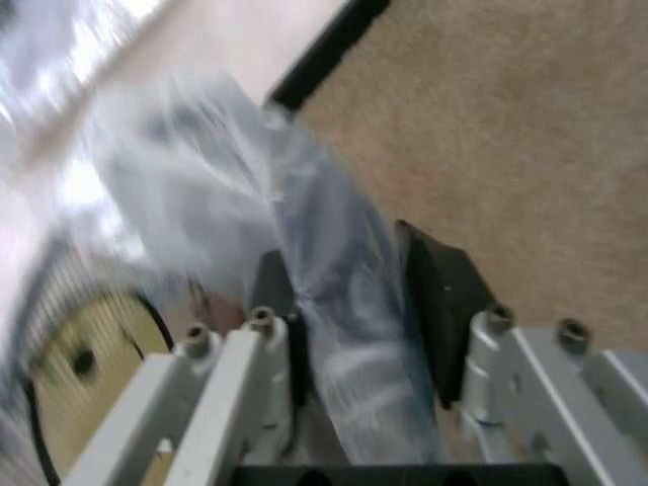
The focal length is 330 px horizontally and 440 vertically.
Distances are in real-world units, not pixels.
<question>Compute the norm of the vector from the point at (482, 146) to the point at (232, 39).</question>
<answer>30.2 centimetres.</answer>
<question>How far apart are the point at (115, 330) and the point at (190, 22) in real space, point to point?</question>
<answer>27.1 centimetres.</answer>
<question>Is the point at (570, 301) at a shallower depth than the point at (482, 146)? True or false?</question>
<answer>True.</answer>
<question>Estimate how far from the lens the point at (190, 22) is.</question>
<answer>35.5 centimetres.</answer>
